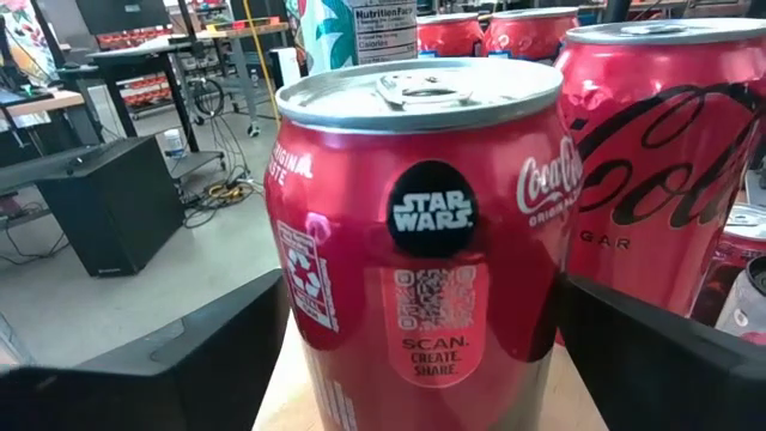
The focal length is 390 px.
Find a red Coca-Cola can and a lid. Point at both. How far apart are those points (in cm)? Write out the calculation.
Red Coca-Cola can: at (424, 175), depth ≈ 6.4 cm
Lid: at (424, 95), depth ≈ 7.3 cm
Offset across the image ≈ 1.6 cm
Depth offset = 7.3 - 6.4 = 0.9 cm
Straight-line distance = sqrt(offset across the image^2 + depth offset^2) = sqrt(1.6^2 + 0.9^2) = 1.8 cm
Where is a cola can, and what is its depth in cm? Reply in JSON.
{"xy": [450, 35], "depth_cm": 26.9}
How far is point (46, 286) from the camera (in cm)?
196.4
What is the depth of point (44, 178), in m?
1.72
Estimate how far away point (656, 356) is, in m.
0.07
